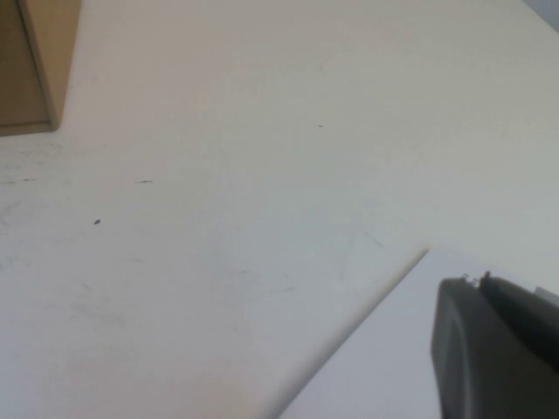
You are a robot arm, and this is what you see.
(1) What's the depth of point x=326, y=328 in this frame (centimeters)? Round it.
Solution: 26 centimeters
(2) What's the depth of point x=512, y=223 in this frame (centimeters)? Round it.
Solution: 32 centimeters
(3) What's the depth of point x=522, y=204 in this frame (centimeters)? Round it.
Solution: 33 centimeters
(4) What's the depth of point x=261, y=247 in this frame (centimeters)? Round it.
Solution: 30 centimeters
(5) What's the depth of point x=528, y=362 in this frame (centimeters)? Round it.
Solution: 8 centimeters
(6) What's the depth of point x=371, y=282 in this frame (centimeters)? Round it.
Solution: 28 centimeters
